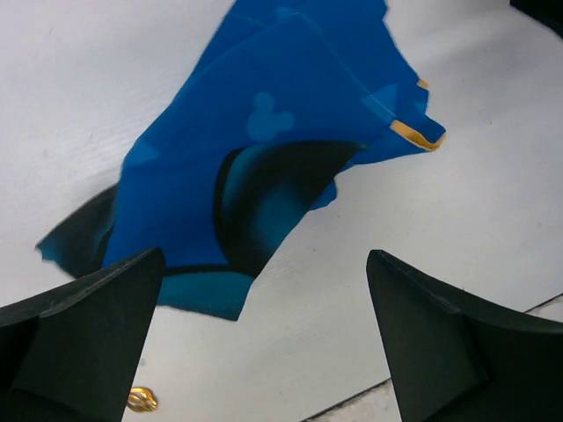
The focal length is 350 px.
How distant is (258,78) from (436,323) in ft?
0.671

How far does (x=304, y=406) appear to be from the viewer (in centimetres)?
36.0

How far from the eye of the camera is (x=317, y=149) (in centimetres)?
24.4

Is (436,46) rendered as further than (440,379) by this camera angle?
Yes

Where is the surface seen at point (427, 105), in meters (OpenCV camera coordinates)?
(0.129, -0.096, 0.296)

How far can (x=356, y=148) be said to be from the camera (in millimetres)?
249

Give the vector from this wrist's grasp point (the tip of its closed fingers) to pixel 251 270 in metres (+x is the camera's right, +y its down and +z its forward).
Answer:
(-0.014, 0.023, 0.107)

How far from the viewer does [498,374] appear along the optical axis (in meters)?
0.062

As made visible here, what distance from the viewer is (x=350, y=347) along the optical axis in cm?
35.7

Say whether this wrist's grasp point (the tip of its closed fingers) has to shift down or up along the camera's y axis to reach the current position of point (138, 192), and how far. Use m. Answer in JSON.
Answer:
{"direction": "up", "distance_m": 0.033}

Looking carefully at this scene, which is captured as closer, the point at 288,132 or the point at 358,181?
the point at 288,132

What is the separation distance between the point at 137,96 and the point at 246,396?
0.983 ft

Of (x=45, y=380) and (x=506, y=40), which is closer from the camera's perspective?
(x=45, y=380)

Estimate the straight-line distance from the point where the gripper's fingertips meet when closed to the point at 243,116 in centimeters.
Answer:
12.9

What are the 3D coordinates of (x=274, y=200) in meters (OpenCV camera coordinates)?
(-0.002, -0.012, 0.243)

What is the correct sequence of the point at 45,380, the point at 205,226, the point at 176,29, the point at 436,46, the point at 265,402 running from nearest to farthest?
the point at 45,380, the point at 205,226, the point at 176,29, the point at 436,46, the point at 265,402

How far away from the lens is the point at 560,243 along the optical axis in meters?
0.382

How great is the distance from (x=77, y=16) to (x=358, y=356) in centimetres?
39.6

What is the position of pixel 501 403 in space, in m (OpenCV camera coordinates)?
(0.043, 0.035, 0.064)

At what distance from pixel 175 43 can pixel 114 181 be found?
0.122m

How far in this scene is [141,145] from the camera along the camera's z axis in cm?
23.0

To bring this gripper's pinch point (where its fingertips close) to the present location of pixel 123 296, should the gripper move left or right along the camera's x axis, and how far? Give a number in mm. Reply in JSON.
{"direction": "left", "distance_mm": 45}

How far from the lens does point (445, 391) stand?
8.1 cm

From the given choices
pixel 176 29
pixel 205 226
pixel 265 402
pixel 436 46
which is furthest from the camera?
pixel 265 402

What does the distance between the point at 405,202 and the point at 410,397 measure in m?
0.262

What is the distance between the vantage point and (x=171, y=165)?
23.3 cm

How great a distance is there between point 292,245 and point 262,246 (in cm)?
7.9
